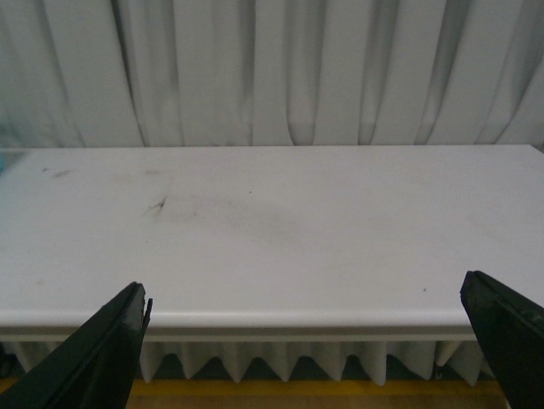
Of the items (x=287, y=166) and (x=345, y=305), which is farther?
(x=287, y=166)

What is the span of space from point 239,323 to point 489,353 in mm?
348

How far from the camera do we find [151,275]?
47.7 centimetres

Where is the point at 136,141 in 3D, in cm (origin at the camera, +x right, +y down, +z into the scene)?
(-25.7, -11.9, 73.2)

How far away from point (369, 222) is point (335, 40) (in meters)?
0.314

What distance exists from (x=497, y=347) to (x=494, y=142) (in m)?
0.804

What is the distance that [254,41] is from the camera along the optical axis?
2.156 feet

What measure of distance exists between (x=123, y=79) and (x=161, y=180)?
0.191 m

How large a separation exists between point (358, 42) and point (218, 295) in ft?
1.562

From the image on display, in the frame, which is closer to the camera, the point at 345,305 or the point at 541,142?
the point at 345,305

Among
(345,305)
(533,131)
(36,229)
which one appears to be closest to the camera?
(345,305)

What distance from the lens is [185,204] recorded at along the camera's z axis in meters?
0.609

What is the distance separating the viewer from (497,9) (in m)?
0.642

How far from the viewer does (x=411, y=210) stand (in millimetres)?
605

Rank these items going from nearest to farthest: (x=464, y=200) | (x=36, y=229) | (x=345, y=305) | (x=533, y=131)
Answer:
(x=345, y=305)
(x=36, y=229)
(x=464, y=200)
(x=533, y=131)

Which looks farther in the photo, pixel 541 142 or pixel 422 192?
pixel 541 142

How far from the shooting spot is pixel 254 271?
19.20 inches

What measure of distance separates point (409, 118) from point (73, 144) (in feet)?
2.088

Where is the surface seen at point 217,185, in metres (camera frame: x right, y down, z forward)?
(-0.091, -0.032, 0.652)

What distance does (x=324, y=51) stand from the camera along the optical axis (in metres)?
0.666

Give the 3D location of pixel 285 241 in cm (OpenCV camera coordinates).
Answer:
(1.8, 5.0, 53.4)

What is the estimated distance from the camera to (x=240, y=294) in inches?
17.85

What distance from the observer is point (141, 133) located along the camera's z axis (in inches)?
28.92
